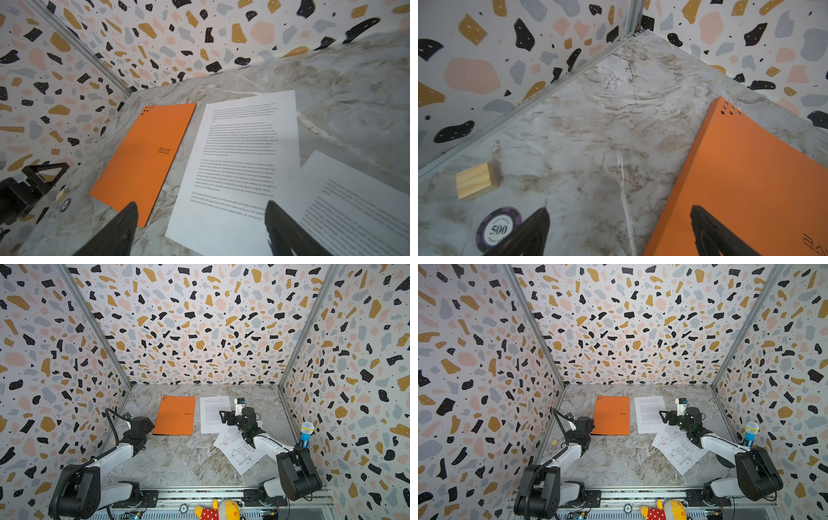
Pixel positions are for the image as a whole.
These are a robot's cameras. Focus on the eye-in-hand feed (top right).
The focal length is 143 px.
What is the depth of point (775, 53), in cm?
31.8
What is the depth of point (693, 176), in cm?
19.9
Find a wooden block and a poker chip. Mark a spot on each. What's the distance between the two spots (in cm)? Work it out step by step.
Wooden block: at (475, 180), depth ~ 16.4 cm
Poker chip: at (497, 228), depth ~ 15.5 cm
Difference across the image ~ 5.6 cm
Depth difference = 16.4 - 15.5 = 0.9 cm
Straight-line distance = sqrt(difference across the image**2 + depth difference**2) = sqrt(5.6**2 + 0.9**2) = 5.7 cm
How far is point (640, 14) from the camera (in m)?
0.41
